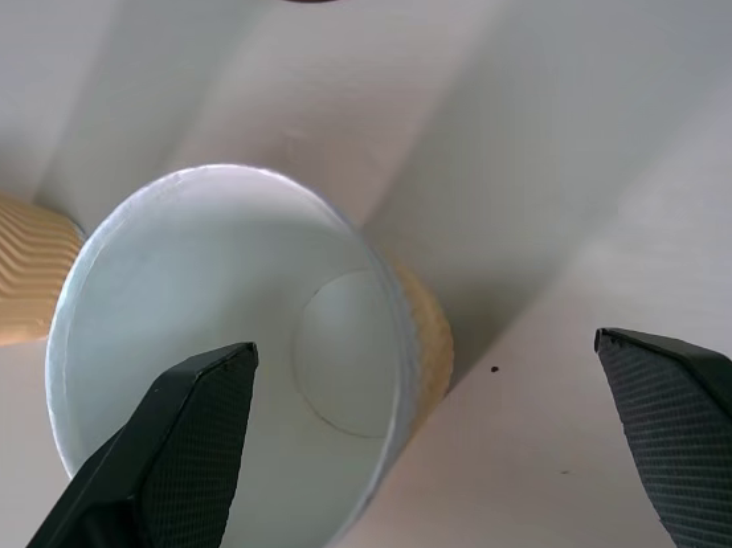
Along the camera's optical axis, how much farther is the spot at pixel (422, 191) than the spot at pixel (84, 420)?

7 centimetres.

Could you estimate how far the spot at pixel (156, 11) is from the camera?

22 centimetres.

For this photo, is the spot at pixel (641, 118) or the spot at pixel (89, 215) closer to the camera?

The spot at pixel (641, 118).

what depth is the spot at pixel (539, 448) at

16 centimetres.

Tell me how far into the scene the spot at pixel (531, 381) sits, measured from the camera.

16 centimetres.

